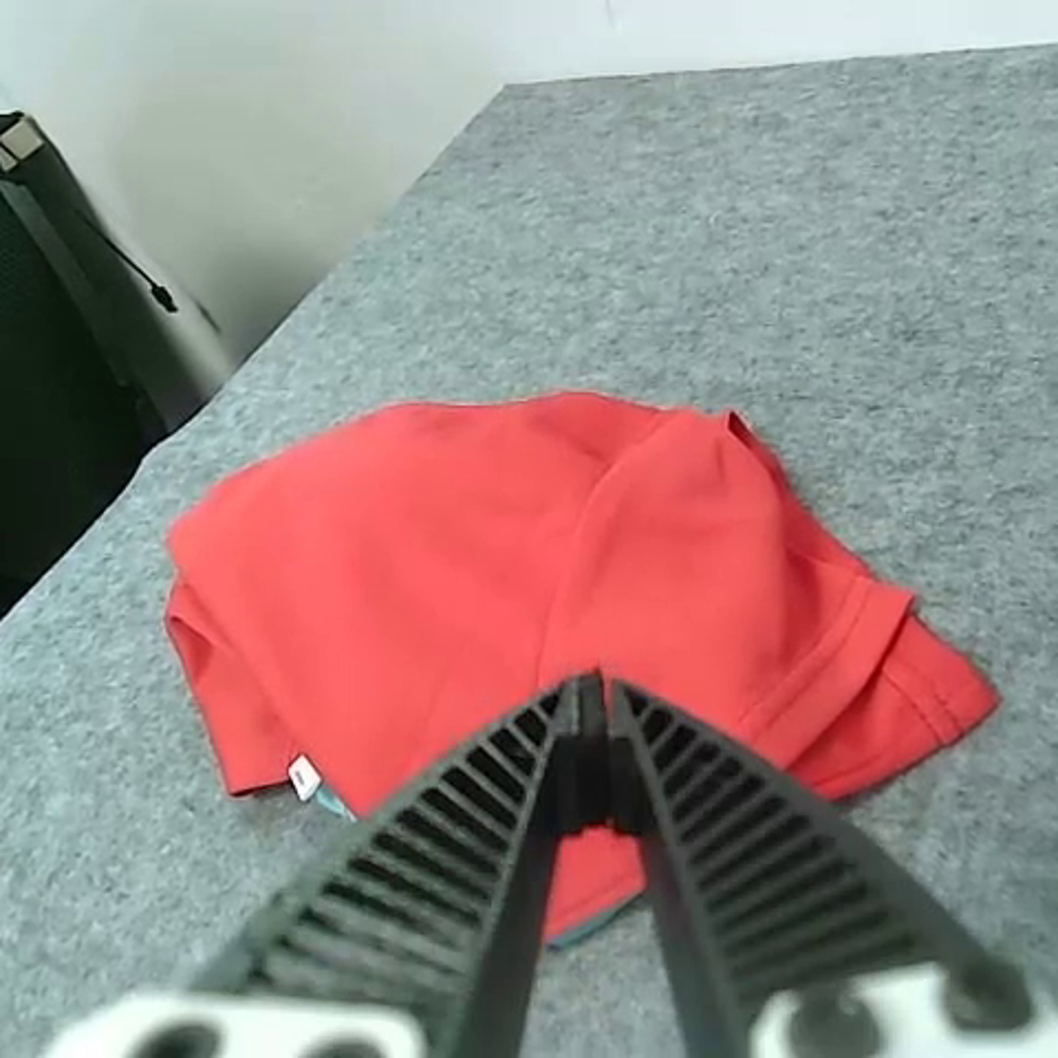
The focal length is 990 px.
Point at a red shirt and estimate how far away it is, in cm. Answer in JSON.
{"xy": [516, 554], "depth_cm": 27.5}
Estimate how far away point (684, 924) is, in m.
0.09
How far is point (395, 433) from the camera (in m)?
0.31
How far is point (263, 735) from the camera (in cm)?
30.4
